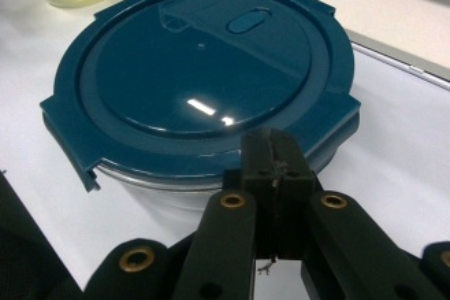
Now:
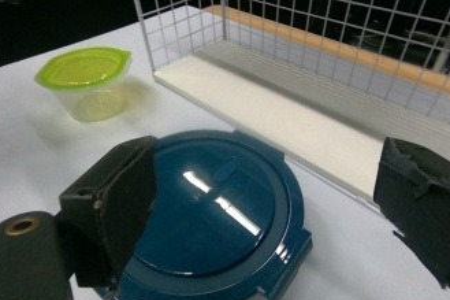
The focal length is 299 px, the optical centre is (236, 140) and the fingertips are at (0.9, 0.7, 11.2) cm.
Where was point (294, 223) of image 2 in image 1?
[337, 87]
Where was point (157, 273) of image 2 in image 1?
[142, 132]
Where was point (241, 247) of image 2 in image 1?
[270, 98]
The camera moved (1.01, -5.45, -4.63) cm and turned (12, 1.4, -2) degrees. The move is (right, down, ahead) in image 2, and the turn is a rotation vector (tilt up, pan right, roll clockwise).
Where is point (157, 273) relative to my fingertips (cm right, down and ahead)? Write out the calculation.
Match in image 1: (142, 132)
Lens distortion: small
With the camera's turn undone = (142, 132) rotated by (-12, -1.4, 2) degrees = (132, 192)
Disparity in y = 192 - 273 = -81 px
Pixels from centre = 192 - 140 = 52 px
Depth = (focal length * move down - pixels from centre * move ahead) / disparity = (299 * (-5.45) - 52 * (-4.63)) / (-81) = (-1629.55 - (-240.76)) / (-81) = -1388.79 / (-81) = 17.1 cm
Right of the camera = (x - centre x) * depth / focal length = (157 - 236) * 17.1 / 299 = -4.5 cm
Down from the camera = (y - centre y) * depth / focal length = (273 - 140) * 17.1 / 299 = 7.6 cm
Offset = (right, down, depth) - fingertips = (-4.5, 7.6, 17.1) - (0.9, 0.7, 11.2) = (-5.4, 6.9, 5.9) cm
Between the fingers? no
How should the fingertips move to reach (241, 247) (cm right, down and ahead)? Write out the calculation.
Match in image 1: (270, 98)
Lens distortion: small
With the camera's turn undone = (270, 98) rotated by (-12, -1.4, 2) degrees = (263, 162)
Disparity in y = 162 - 247 = -85 px
Pixels from centre = 162 - 140 = 22 px
Depth = (focal length * move down - pixels from centre * move ahead) / disparity = (299 * (-5.45) - 22 * (-4.63)) / (-85) = (-1629.55 - (-101.86)) / (-85) = -1527.69 / (-85) = 18.0 cm
Right of the camera = (x - centre x) * depth / focal length = (241 - 236) * 18.0 / 299 = 0.3 cm
Down from the camera = (y - centre y) * depth / focal length = (247 - 140) * 18.0 / 299 = 6.4 cm
Offset = (right, down, depth) - fingertips = (0.3, 6.4, 18.0) - (0.9, 0.7, 11.2) = (-0.6, 5.7, 6.8) cm
Between the fingers? no
